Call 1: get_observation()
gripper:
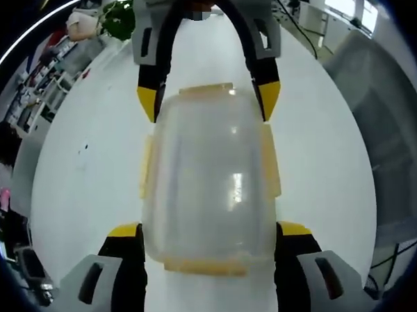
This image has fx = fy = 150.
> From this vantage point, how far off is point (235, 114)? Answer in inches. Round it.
7
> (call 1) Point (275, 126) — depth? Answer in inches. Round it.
8
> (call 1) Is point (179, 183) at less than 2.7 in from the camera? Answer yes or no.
no
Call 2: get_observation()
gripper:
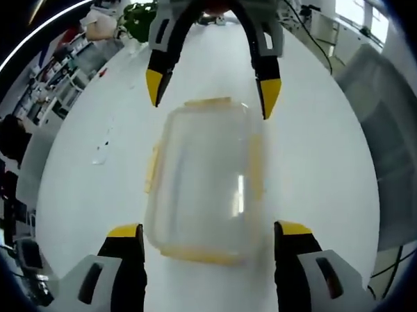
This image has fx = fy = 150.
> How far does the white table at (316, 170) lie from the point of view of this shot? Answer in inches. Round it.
7
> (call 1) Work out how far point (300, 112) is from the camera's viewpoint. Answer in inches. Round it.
8
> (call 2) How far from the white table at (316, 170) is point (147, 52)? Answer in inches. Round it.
31
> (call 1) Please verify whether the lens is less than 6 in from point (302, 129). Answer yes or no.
no
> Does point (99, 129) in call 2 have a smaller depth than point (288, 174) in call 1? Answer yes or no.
no
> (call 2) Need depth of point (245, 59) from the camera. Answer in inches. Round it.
13
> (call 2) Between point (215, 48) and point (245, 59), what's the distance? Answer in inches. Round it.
6
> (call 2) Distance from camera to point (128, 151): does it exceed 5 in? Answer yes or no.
yes
